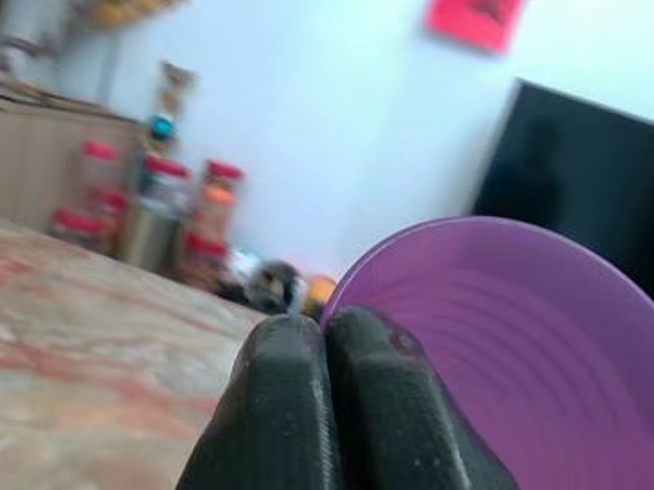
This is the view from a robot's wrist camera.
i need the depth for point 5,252 The distance from the camera to point 5,252 is 78.0 cm.
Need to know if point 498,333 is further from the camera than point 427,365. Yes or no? Yes
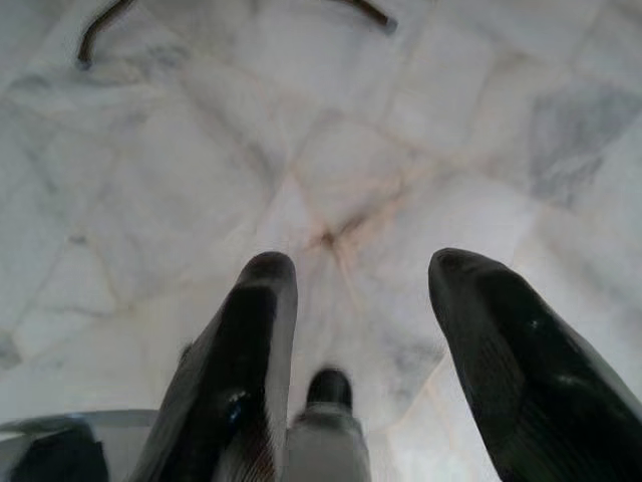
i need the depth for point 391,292 The distance from the camera to point 391,292 is 66.8 cm.
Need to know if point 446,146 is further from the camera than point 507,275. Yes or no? Yes
